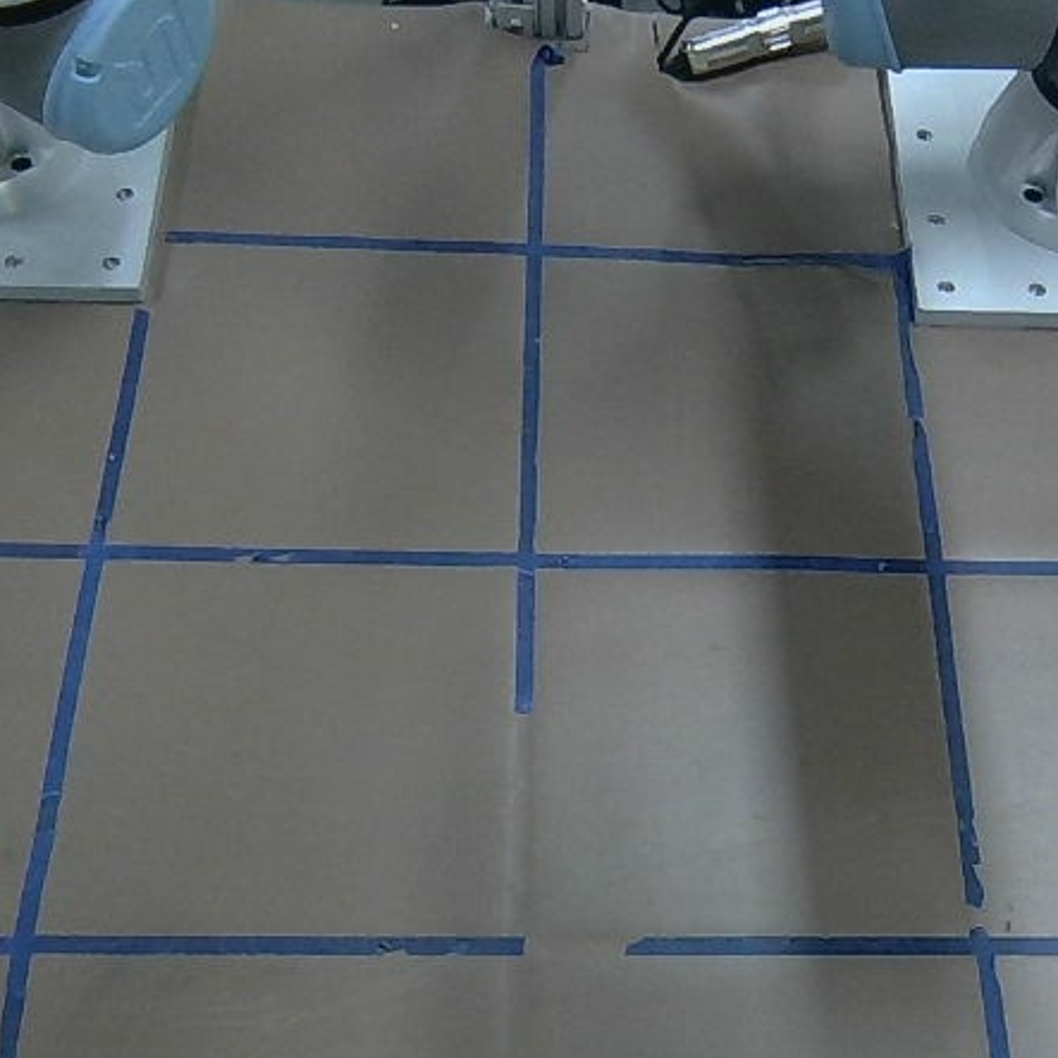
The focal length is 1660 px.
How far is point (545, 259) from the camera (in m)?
1.09
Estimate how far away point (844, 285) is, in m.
1.09
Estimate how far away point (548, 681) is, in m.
0.93
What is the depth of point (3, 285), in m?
1.04
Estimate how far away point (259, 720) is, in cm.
91.2
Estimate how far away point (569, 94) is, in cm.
116.3
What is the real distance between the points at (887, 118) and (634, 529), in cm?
38.8
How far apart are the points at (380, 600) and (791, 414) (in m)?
0.28
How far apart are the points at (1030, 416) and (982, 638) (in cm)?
17.2
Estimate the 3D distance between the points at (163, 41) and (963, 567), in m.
0.54
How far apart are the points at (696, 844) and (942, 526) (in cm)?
26.0
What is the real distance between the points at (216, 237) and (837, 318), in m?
0.41
